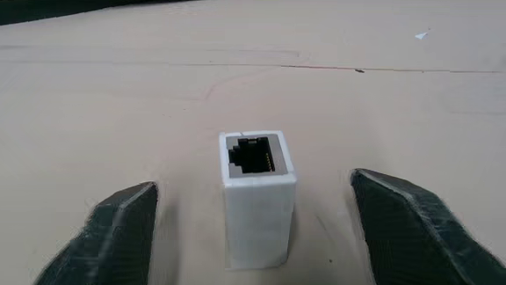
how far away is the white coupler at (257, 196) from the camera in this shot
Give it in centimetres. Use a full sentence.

The z-distance from the camera to the white coupler at (257, 196) is 7.9 cm.

